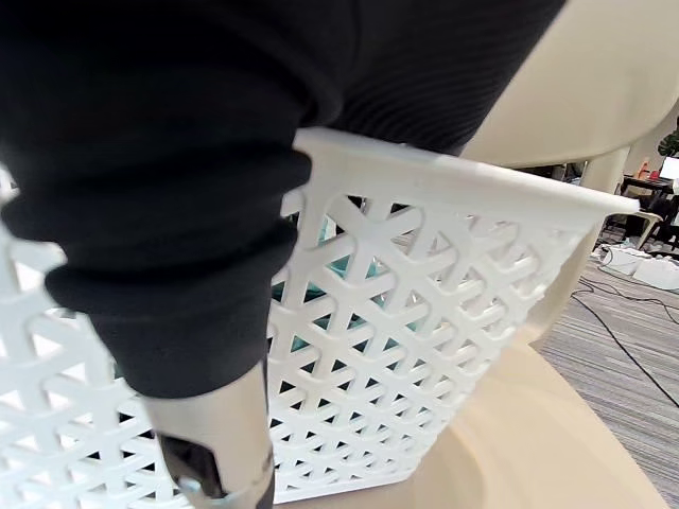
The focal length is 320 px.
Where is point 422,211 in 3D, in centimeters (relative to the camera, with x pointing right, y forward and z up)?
(2.6, 9.1, 1.6)

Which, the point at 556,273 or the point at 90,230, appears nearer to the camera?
the point at 90,230

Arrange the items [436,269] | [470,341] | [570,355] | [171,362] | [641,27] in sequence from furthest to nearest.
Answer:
1. [570,355]
2. [641,27]
3. [470,341]
4. [436,269]
5. [171,362]

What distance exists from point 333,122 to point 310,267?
1.60 inches

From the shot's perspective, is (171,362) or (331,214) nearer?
(171,362)

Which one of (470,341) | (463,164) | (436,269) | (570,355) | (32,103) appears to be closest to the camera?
(32,103)

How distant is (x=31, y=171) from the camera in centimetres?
4.3

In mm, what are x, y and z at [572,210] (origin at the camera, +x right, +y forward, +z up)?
(81, 108, 19)

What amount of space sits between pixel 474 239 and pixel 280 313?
0.068 m

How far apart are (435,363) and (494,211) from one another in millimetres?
71

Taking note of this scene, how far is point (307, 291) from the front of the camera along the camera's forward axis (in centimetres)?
10.5

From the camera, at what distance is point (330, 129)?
2.79 inches

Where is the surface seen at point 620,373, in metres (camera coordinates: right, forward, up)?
(0.961, 1.056, -0.358)

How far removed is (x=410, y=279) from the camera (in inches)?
4.26

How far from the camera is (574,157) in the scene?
303 mm

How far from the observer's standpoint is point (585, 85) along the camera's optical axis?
0.278 meters

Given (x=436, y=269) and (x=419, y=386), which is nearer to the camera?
(x=436, y=269)

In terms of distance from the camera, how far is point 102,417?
4.19 inches

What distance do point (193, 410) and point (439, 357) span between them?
0.103 metres

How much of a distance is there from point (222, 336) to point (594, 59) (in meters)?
0.374

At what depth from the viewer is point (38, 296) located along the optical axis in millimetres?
77

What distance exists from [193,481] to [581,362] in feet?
4.477

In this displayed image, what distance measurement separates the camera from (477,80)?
66 millimetres
